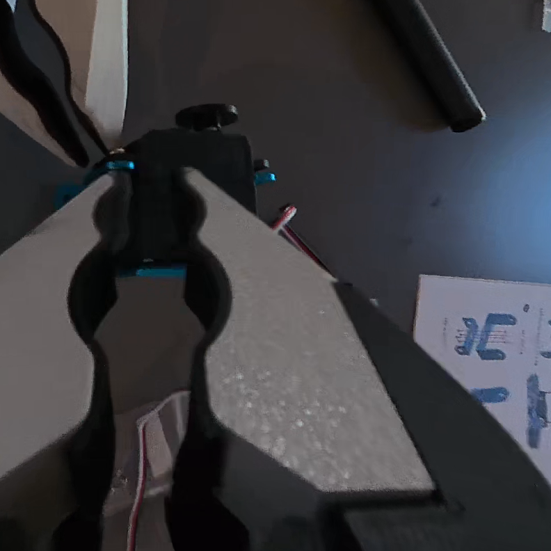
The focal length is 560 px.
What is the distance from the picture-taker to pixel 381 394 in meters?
0.082

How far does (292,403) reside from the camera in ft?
0.258

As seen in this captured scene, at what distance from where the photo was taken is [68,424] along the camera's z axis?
7.0 centimetres

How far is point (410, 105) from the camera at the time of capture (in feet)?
0.973

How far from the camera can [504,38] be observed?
1.090ft

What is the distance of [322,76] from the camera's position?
0.854 ft

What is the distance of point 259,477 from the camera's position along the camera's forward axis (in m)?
0.071

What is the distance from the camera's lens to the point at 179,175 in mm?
136

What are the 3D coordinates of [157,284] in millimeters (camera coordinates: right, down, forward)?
(-51, 3, 226)
